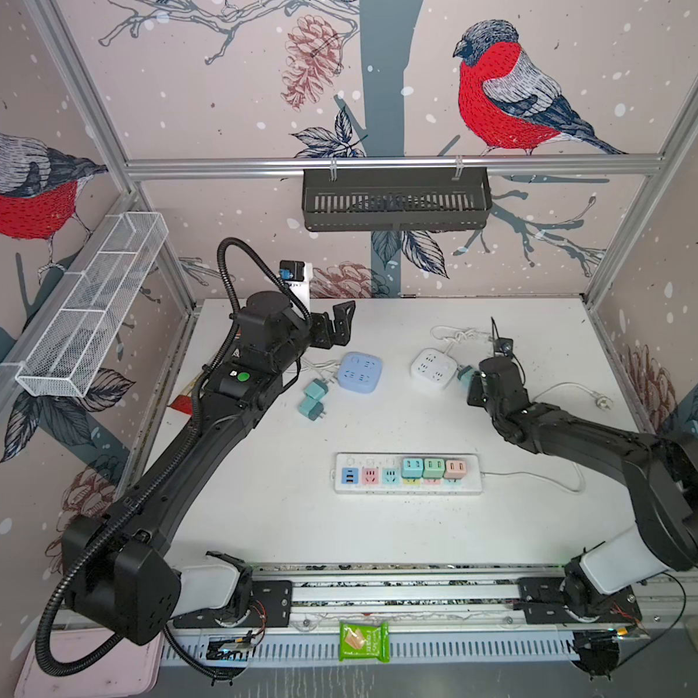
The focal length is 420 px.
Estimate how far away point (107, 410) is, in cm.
91.3
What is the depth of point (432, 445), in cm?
95.2
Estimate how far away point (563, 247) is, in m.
1.150
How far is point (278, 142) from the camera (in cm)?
92.8
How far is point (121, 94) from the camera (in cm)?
84.7
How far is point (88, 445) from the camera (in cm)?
85.5
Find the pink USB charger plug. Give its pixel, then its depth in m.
(455, 469), 0.833 m
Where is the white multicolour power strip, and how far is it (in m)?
(381, 473), 0.876 m
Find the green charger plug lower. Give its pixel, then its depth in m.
(433, 467), 0.834 m
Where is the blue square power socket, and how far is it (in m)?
(361, 372), 1.042 m
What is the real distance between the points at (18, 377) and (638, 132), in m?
1.247
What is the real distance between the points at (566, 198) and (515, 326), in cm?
34.7
